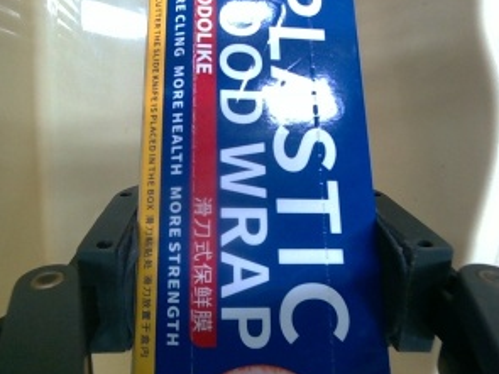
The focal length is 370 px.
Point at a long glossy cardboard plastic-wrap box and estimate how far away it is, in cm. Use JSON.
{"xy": [257, 313], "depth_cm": 7.5}
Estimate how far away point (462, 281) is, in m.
0.063
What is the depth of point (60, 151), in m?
0.217
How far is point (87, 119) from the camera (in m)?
0.215
